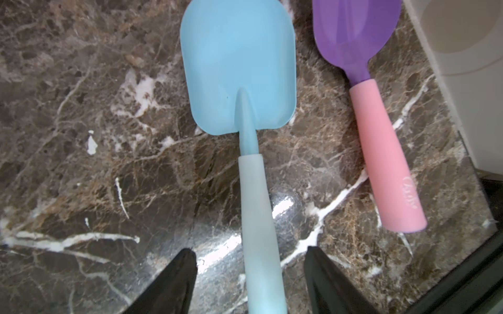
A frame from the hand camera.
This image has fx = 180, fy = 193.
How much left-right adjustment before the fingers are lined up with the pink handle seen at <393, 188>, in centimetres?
9.6 cm right
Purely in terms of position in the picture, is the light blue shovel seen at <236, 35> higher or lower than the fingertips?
higher
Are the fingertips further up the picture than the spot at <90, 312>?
yes
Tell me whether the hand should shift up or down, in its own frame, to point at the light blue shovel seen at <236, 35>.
up
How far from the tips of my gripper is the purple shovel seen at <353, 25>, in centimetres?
16.5 cm
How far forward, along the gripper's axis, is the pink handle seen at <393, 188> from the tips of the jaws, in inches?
1.4 in
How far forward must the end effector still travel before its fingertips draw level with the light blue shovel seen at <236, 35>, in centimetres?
6.6 cm
